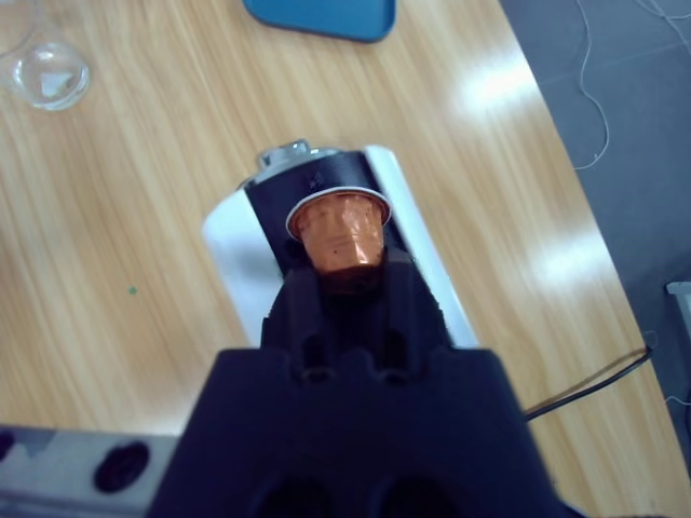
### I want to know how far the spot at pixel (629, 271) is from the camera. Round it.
53 inches

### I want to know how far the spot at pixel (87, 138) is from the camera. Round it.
12 inches

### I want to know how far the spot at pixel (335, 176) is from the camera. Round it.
5 inches

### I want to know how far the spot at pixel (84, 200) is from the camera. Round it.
12 inches

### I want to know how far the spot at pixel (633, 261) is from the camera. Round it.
53 inches

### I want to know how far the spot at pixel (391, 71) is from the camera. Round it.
15 inches

